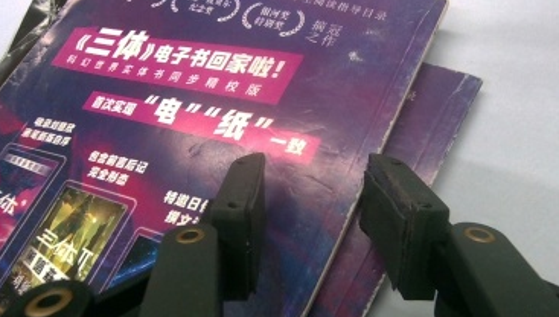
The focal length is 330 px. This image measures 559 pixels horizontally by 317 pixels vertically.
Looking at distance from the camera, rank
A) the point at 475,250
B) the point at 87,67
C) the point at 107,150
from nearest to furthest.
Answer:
the point at 475,250 < the point at 107,150 < the point at 87,67

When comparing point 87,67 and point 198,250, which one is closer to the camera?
point 198,250

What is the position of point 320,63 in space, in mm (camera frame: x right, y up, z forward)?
(15, 36, 123)

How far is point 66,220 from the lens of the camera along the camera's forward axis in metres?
0.14

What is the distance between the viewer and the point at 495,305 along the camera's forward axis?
0.05 metres

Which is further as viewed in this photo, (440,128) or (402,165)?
(440,128)

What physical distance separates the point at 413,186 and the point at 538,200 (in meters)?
0.06

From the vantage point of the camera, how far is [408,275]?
2.81 inches

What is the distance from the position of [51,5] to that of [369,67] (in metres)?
0.22

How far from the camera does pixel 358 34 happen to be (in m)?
0.12

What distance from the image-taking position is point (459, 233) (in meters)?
0.07

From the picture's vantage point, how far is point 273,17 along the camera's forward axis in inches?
5.44

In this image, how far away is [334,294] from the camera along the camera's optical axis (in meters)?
0.10

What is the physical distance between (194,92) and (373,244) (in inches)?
3.58

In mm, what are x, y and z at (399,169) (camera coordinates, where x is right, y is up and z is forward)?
(30, -3, 82)

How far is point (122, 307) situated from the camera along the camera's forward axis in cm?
6.4

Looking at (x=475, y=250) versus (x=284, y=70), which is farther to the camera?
(x=284, y=70)

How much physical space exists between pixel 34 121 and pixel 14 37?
0.10 m

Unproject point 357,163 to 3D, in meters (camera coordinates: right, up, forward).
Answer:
(0.025, -0.002, 0.108)

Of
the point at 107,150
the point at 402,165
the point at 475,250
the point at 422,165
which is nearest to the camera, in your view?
the point at 475,250

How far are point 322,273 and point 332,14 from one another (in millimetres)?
97

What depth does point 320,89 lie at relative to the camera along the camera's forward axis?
0.12m
